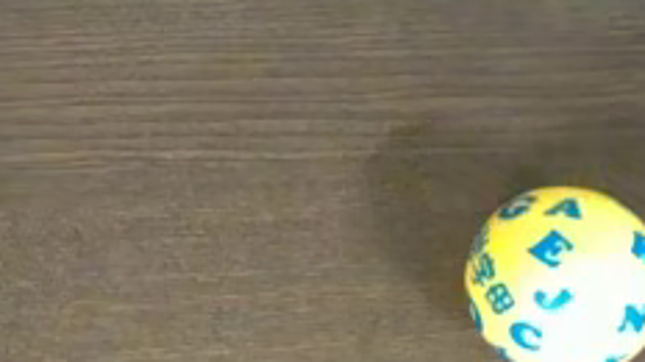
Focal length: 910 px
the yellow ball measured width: 6.3 cm
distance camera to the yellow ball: 28.9 cm
